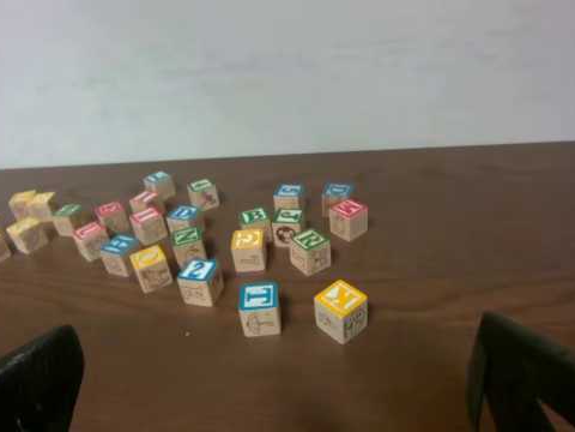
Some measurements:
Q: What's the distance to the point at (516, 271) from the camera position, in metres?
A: About 0.350 metres.
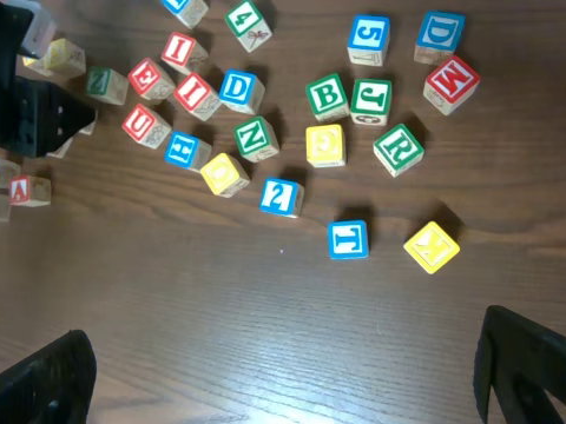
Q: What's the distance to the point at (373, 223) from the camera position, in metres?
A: About 0.340 metres.
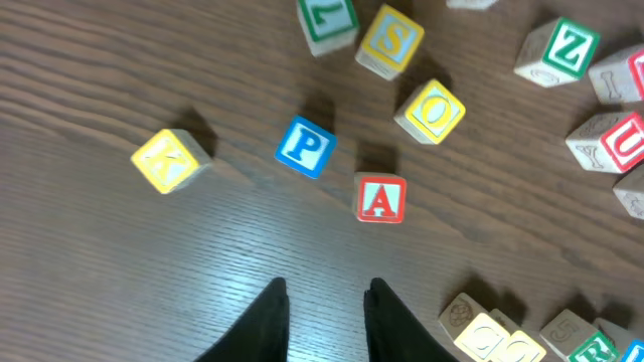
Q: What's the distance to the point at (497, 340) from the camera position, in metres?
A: About 0.226 metres.
